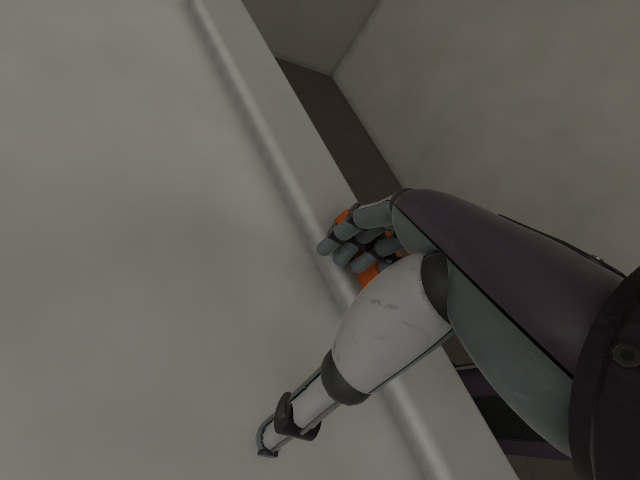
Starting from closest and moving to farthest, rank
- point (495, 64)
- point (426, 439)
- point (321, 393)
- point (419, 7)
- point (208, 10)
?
point (321, 393)
point (426, 439)
point (208, 10)
point (495, 64)
point (419, 7)

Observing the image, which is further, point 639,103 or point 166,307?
point 639,103

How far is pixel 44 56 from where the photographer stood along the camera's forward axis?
20.4 cm

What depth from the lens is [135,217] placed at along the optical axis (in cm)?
18.5

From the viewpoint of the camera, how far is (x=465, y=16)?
158.4 centimetres

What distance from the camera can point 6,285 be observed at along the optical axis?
0.441 feet

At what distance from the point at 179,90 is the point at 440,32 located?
2.079 meters

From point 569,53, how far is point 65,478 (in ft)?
6.872

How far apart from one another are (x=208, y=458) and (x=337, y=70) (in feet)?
8.909

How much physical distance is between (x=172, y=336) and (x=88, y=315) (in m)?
0.045

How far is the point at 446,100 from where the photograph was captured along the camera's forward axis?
5.724 ft

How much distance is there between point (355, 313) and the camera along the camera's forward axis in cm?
9.1

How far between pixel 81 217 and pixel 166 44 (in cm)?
23.5

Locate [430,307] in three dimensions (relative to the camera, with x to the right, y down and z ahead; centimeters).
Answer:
(3.2, 2.0, 7.6)

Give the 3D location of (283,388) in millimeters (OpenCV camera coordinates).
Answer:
(-26, 105, 185)

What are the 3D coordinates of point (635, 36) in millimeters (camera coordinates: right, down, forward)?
(1404, -906, 1162)

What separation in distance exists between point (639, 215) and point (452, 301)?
191.0cm

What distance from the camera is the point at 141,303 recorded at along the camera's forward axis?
0.534 feet

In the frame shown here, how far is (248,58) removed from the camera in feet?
1.076

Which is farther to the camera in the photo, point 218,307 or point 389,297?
point 218,307

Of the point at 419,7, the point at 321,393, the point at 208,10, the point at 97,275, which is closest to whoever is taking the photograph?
the point at 321,393

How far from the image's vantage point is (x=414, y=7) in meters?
1.775

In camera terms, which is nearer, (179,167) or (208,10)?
(179,167)
